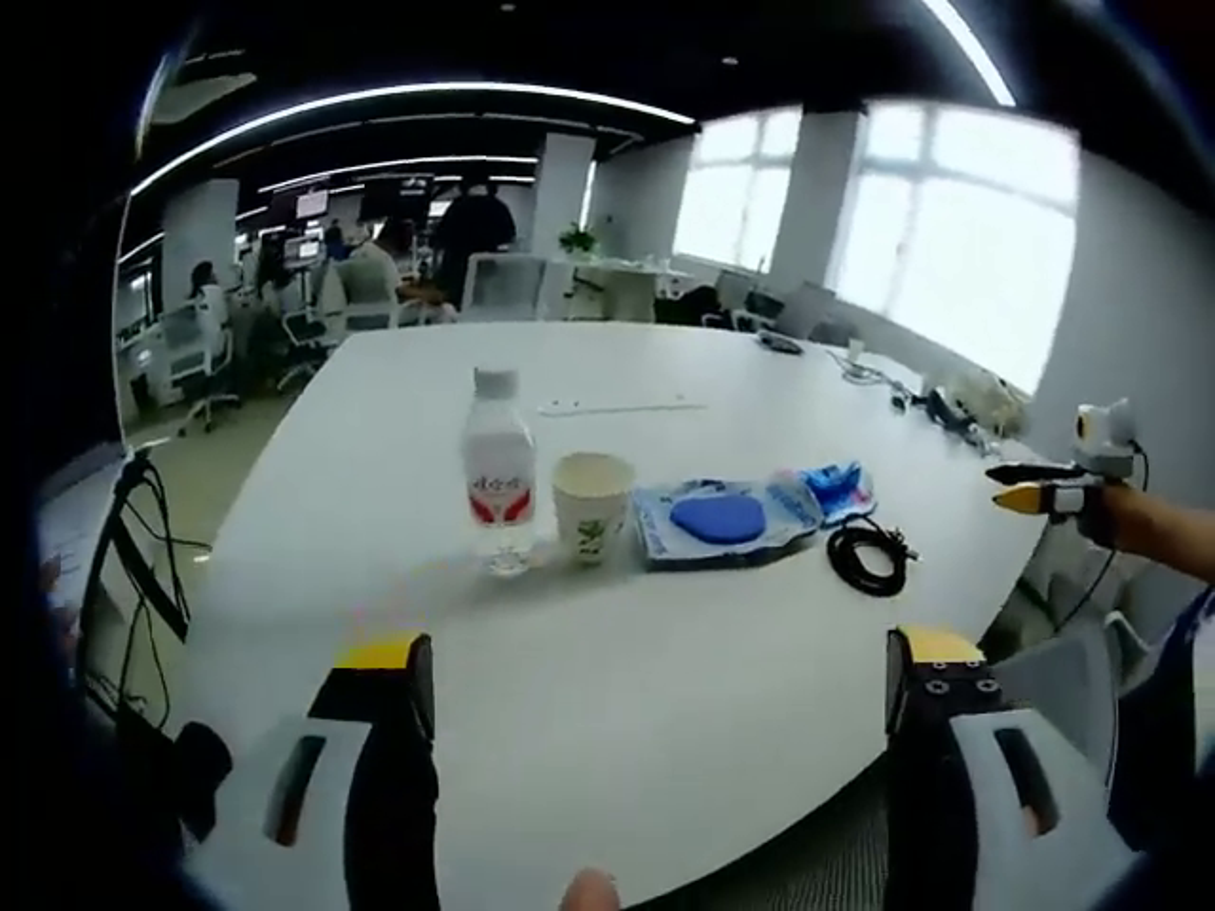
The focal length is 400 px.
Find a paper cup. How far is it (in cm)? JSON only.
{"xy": [591, 509], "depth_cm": 31.2}
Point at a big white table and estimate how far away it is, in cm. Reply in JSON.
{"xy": [627, 627], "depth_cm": 30.1}
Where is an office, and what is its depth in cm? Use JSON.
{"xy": [340, 283], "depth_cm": 174.8}
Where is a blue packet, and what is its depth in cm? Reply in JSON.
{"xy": [830, 486], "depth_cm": 48.9}
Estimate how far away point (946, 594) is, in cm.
37.1
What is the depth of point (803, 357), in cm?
123.8
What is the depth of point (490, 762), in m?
0.186
